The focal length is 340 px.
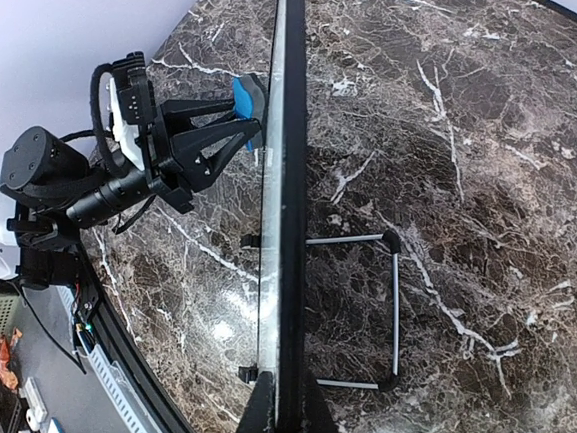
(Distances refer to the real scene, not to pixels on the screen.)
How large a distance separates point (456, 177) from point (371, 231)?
102 mm

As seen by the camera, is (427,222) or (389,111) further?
(389,111)

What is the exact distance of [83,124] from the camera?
1.955 feet

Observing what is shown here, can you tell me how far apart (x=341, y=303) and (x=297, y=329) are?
276mm

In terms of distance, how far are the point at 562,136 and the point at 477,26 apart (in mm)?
162

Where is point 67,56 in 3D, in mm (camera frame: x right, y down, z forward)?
(-405, -292, 490)

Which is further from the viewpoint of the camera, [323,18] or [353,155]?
[323,18]

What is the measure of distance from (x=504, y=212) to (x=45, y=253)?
0.64 meters

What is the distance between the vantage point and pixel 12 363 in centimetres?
64.6

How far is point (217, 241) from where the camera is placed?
42.0cm

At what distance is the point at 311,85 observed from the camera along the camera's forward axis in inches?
15.87

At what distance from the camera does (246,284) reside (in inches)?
15.31

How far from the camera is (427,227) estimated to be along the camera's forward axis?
0.31m

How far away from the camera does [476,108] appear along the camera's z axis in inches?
12.13

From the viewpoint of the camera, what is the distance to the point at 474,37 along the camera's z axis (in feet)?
1.04

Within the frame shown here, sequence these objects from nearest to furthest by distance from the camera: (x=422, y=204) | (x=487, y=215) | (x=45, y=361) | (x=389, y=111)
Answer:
(x=487, y=215) → (x=422, y=204) → (x=389, y=111) → (x=45, y=361)

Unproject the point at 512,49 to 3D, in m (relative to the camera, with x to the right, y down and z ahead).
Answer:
(0.251, -0.185, 0.295)

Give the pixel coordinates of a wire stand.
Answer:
[396,310]
